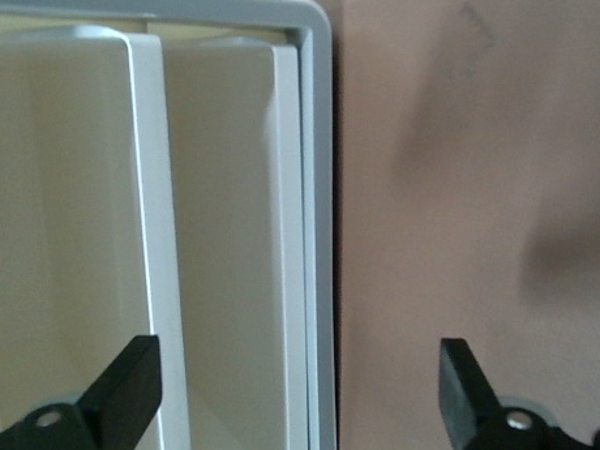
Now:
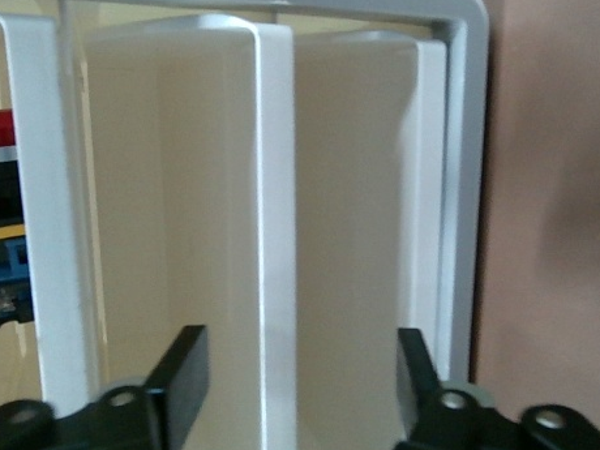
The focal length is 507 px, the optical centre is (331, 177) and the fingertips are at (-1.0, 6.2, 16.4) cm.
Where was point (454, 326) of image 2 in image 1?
[319, 310]
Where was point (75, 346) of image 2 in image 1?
out of view
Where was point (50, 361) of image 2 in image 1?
out of view
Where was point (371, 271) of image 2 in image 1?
[248, 262]
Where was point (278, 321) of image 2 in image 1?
[165, 317]
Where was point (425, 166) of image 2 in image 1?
[286, 157]
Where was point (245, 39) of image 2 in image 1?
[118, 47]
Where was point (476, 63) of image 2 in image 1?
[322, 66]
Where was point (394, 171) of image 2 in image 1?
[261, 163]
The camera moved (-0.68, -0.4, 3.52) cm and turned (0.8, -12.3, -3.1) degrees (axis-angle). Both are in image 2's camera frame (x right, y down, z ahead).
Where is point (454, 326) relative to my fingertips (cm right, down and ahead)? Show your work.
Same point in image 1: (319, 310)
Lens distortion: small
With the camera's turn undone = (319, 310) rotated by (-0.8, 12.3, 3.1) degrees = (422, 322)
Disparity in x = 422 - 454 = -32 px
Pixels from centre = 422 - 331 = 91 px
Depth = (focal length × move right - pixels from centre × move ahead) / disparity = (507 × (-0.68) - 91 × 3.52) / (-32) = (-344.76 - 320.32) / (-32) = -665.08 / (-32) = 20.8 cm
Right of the camera = (x - centre x) × depth / focal length = (454 - 331) × 20.8 / 507 = 5.0 cm
Down from the camera = (y - centre y) × depth / focal length = (326 - 177) × 20.8 / 507 = 6.1 cm
Offset = (right, down, depth) - fingertips = (5.0, 6.1, 20.8) - (-1.0, 6.2, 16.4) = (6.0, -0.1, 4.4) cm
Would closing now pinch that exact spot? no
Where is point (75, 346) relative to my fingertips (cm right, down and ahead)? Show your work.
Same point in image 1: out of view, so can't triangulate
Depth ≈ 14.8 cm
Right of the camera = (x - centre x) × depth / focal length = (75 - 331) × 14.8 / 507 = -7.5 cm
Down from the camera = (y - centre y) × depth / focal length = (346 - 177) × 14.8 / 507 = 4.9 cm
Offset = (right, down, depth) - fingertips = (-7.5, 4.9, 14.8) - (-1.0, 6.2, 16.4) = (-6.5, -1.3, -1.6) cm
Would closing now pinch that exact spot? no
